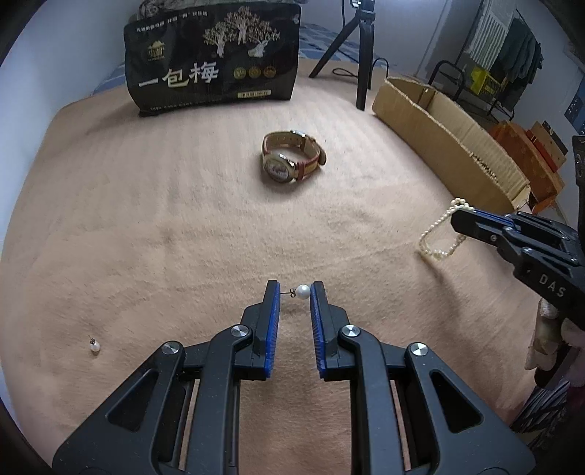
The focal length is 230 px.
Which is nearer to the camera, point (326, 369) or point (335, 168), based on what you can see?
point (326, 369)

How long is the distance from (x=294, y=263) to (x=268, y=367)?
0.101 meters

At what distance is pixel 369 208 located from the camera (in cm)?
20.2

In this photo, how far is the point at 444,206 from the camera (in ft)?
0.729

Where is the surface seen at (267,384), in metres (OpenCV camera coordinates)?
(-0.017, 0.099, 0.121)

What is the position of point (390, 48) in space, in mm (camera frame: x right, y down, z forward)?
(818, -1537, 1291)

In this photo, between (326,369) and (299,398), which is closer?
(326,369)

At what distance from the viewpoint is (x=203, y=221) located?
6.79 inches

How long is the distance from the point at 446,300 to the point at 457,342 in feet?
0.141

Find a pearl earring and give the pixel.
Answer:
(302,292)

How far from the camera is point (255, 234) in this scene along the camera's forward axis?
174 millimetres

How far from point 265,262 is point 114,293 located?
0.413ft

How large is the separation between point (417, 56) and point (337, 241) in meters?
2.283

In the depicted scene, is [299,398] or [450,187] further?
[450,187]

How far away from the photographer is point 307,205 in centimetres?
19.4

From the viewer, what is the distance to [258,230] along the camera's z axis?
0.576ft

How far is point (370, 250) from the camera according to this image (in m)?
0.179

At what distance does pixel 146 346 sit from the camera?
0.117 m
